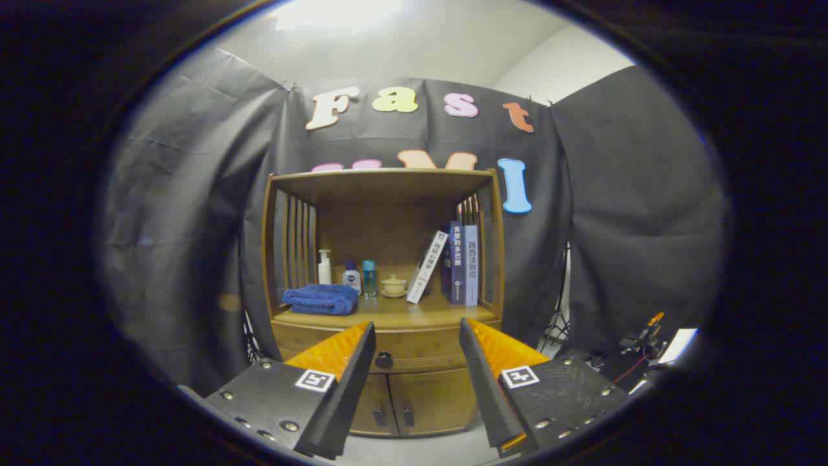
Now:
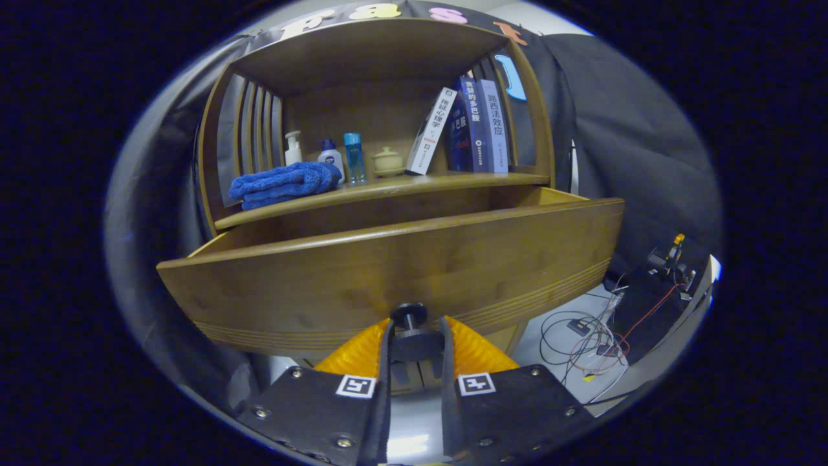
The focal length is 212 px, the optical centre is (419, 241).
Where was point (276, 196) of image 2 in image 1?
[315, 311]
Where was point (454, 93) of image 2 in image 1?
[445, 236]
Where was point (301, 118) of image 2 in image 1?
[331, 231]
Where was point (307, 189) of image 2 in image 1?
[336, 312]
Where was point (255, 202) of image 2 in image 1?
[301, 310]
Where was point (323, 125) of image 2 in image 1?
[348, 240]
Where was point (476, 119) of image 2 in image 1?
[458, 263]
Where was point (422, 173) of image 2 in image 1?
[415, 303]
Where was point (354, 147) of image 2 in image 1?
[370, 273]
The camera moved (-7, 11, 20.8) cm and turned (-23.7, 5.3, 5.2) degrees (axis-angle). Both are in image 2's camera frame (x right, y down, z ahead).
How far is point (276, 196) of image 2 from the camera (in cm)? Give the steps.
In image 1: (315, 311)
Lens distortion: too large to triangulate
Depth ≈ 26.6 cm
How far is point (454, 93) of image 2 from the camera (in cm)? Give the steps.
In image 1: (445, 236)
Lens distortion: too large to triangulate
Depth ≈ 35.6 cm
